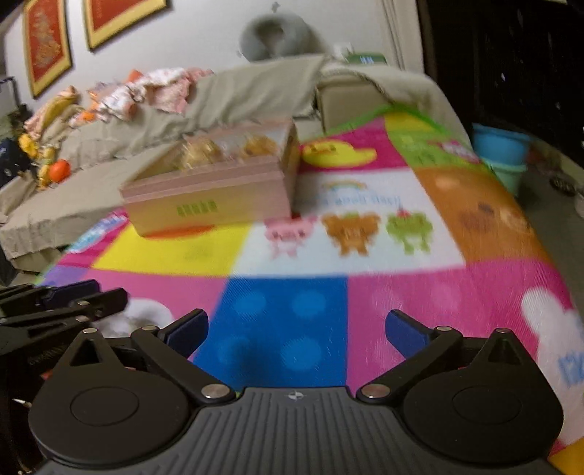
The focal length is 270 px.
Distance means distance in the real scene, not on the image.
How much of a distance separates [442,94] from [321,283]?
481 mm

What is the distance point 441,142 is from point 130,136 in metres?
1.454

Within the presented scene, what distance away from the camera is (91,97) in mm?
1151

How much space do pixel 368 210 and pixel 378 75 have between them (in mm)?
356

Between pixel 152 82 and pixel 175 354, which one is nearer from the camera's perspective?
pixel 175 354

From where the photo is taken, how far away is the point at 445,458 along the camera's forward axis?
0.109 ft

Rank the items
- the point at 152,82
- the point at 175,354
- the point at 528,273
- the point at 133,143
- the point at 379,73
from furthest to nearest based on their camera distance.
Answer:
the point at 133,143
the point at 152,82
the point at 379,73
the point at 528,273
the point at 175,354

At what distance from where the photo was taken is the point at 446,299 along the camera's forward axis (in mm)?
171

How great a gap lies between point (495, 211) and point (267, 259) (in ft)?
0.806

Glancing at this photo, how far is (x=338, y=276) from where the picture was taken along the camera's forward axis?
0.683 feet

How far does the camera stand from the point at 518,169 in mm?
885

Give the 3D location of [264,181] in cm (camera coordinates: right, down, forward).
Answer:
(-3.1, -6.5, 25.5)

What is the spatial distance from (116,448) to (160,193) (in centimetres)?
27.7

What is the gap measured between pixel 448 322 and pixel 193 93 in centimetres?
131.3

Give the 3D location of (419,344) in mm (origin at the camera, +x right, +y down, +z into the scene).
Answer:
(48, 37, 94)

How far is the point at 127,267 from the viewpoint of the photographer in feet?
0.843

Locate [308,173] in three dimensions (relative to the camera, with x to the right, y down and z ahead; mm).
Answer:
(17, -106, 377)

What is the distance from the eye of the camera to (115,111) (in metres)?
1.058

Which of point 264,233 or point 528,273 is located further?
point 264,233

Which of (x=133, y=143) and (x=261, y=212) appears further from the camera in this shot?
(x=133, y=143)

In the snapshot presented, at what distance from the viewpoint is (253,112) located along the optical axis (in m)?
1.070

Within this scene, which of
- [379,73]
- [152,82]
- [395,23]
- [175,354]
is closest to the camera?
[175,354]

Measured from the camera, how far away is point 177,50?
109.5cm
